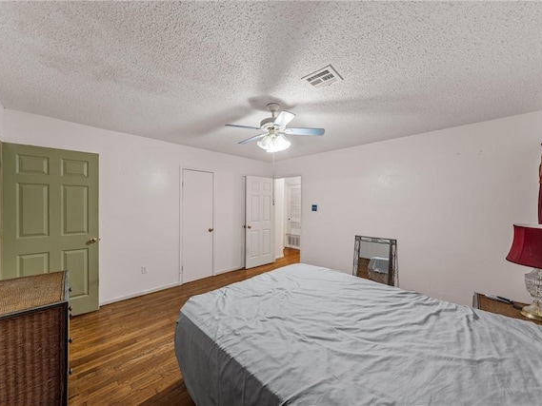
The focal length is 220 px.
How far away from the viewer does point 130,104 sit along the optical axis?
2.16m

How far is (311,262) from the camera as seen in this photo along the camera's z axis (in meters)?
4.37

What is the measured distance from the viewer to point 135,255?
127 inches

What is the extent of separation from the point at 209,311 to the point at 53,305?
0.92 metres

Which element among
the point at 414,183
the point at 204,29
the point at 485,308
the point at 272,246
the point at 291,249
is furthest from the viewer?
the point at 291,249

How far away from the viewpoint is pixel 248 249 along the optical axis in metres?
4.68

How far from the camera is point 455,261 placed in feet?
9.58

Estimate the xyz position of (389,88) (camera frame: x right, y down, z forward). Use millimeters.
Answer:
(992, -966, 1938)

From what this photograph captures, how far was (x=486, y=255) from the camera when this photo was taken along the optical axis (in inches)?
107

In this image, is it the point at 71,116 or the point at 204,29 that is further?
the point at 71,116

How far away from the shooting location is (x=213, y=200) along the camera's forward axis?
13.8ft

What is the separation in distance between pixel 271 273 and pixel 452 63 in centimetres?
225

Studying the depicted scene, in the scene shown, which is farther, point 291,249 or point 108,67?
point 291,249

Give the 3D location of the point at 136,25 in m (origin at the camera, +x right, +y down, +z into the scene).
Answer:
(-0.74, -0.97, 1.20)

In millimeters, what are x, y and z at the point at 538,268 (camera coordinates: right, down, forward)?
(1813, 447, 1598)

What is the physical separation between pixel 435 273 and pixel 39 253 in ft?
15.7

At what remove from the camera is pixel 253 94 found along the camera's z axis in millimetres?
1951

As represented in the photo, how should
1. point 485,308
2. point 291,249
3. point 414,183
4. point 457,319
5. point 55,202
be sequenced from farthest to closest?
point 291,249 > point 414,183 > point 55,202 > point 485,308 > point 457,319

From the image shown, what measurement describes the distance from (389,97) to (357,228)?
221cm

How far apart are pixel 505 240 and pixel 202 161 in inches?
168

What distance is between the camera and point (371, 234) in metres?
3.65

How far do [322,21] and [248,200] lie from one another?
3.66 m

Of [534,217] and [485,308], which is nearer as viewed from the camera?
[485,308]
